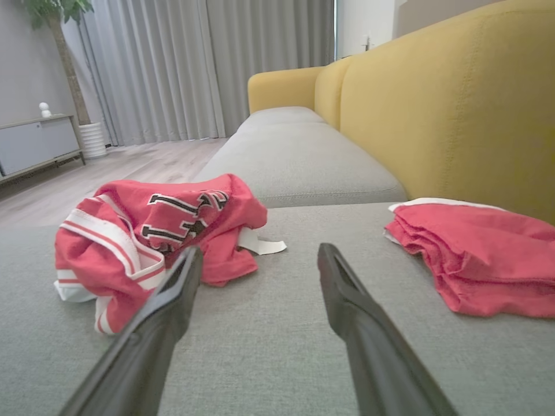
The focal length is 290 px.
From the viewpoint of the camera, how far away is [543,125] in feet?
1.773

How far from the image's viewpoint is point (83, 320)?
0.237m

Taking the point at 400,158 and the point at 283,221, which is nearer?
the point at 283,221

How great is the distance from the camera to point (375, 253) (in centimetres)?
31.9

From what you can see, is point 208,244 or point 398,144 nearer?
point 208,244

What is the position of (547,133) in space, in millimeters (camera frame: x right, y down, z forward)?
(492, -136, 545)

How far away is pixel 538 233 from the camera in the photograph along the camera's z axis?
1.000 feet

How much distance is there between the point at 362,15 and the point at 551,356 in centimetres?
259.7

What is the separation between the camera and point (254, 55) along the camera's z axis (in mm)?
3415

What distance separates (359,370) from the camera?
0.068 meters

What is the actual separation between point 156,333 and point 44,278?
0.341 meters

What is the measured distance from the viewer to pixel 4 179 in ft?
6.258

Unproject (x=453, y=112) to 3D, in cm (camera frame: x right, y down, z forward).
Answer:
(32.8, -17.7, 56.6)

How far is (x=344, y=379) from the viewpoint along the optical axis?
18.8cm

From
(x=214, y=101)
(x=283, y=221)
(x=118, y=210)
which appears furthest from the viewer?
(x=214, y=101)

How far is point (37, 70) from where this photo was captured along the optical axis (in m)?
2.667

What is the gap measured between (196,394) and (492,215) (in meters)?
0.341

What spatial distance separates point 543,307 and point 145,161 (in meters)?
2.942

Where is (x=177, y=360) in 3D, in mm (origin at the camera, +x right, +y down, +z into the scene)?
(-75, 115, 200)

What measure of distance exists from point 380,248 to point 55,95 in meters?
3.753

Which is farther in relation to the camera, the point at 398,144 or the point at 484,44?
the point at 398,144

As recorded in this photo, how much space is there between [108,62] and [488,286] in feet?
14.039

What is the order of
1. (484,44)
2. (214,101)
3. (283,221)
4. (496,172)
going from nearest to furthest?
(283,221)
(484,44)
(496,172)
(214,101)
